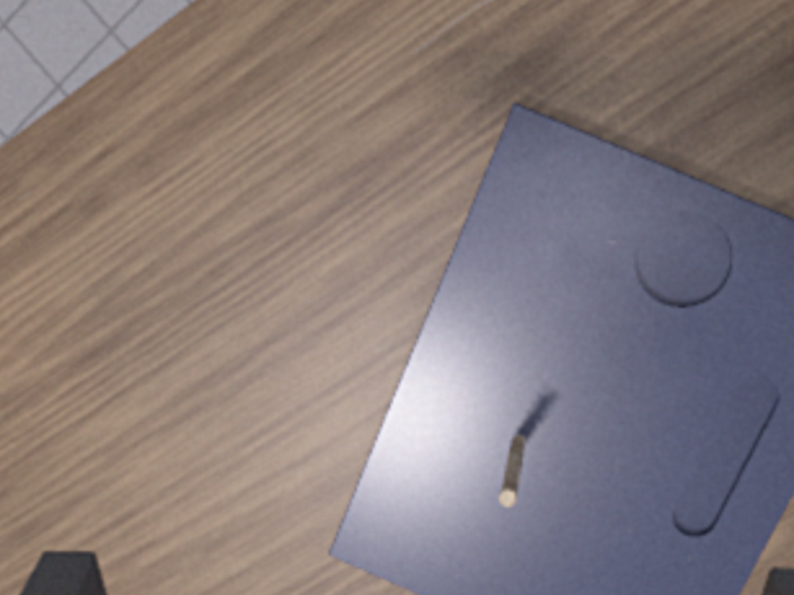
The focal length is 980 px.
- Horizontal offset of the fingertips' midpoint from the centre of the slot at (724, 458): 8 cm
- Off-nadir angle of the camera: 15°
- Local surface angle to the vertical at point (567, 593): 90°
